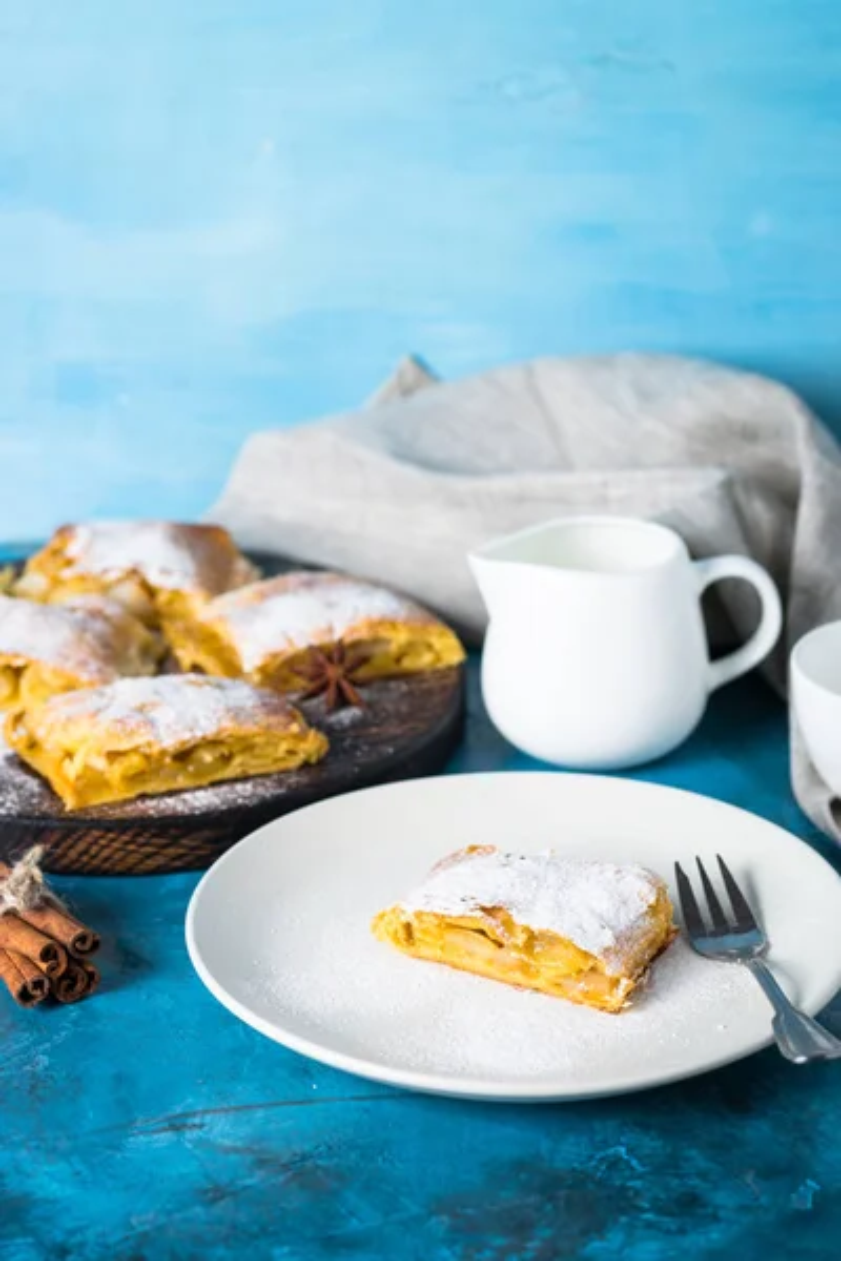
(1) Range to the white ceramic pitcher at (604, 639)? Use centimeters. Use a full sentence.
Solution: The scene depth at the white ceramic pitcher at (604, 639) is 93.2 cm.
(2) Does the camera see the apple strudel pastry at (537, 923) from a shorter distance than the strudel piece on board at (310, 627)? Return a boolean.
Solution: True
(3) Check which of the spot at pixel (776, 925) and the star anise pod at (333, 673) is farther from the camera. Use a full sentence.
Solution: Given the spot at pixel (776, 925) and the star anise pod at (333, 673), the farther one from the lens is the star anise pod at (333, 673).
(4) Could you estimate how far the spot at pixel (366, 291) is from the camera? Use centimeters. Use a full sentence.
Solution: Relative to the camera, the spot at pixel (366, 291) sits at a depth of 124.0 cm.
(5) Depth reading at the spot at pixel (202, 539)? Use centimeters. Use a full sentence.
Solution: The camera is separated from the spot at pixel (202, 539) by 110.5 cm.
